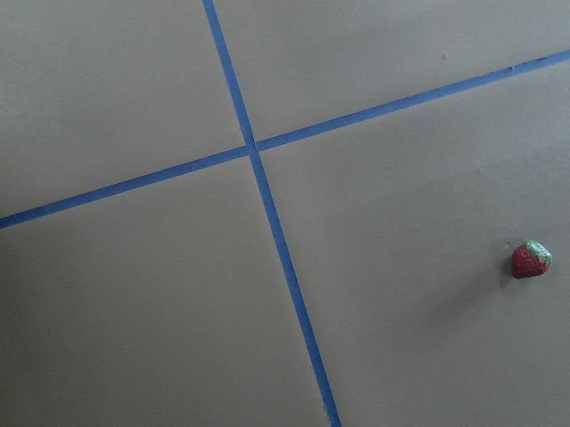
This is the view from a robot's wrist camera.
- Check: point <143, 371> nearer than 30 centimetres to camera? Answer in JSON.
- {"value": false}
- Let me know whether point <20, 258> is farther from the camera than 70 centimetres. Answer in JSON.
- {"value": false}
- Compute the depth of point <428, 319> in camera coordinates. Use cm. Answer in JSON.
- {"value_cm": 38.7}
